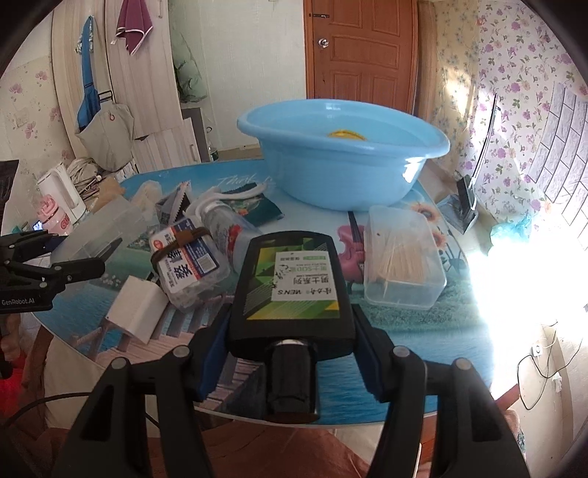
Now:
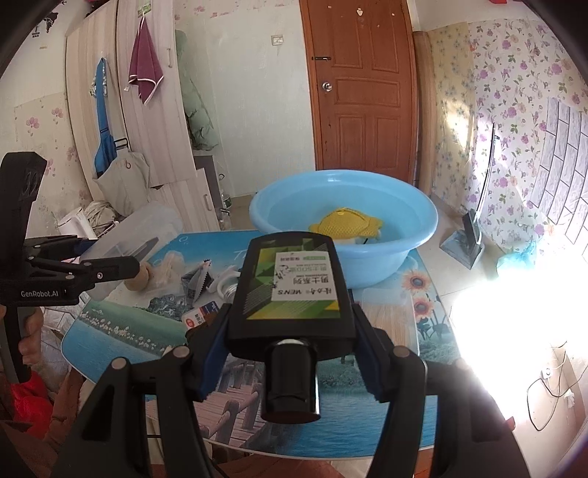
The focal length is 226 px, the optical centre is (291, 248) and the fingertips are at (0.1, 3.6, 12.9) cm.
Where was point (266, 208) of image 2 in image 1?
[258, 122]
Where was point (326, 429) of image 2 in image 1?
[331, 382]
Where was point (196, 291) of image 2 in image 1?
[171, 216]
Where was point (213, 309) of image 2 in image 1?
[186, 227]
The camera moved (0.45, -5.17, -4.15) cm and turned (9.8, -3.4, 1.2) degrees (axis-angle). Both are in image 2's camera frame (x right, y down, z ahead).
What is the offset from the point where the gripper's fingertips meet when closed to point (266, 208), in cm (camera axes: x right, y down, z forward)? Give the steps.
Match in image 1: (258, 122)
Lens distortion: too large to triangulate
Depth by eye ≈ 32.2 cm
Right of the camera = (x - centre x) × depth / focal length = (266 - 291) × 32.2 / 226 = -3.6 cm
Down from the camera = (y - centre y) × depth / focal length = (208 - 248) × 32.2 / 226 = -5.7 cm
Offset = (right, down, depth) - fingertips = (-3.6, -5.7, 32.2) - (0.1, 3.6, 12.9) = (-3.7, -9.3, 19.3) cm
Would the fingertips close on that exact spot? no
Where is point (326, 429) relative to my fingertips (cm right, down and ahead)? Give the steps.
Match in image 1: (331, 382)
Lens distortion: too large to triangulate
Depth by eye ≈ 14.4 cm
Right of the camera ≈ 3.0 cm
Down from the camera ≈ 15.3 cm
Offset = (right, down, depth) - fingertips = (3.0, 15.3, 14.4) - (0.1, 3.6, 12.9) = (2.9, 11.7, 1.5) cm
Would the fingertips close on that exact spot? no
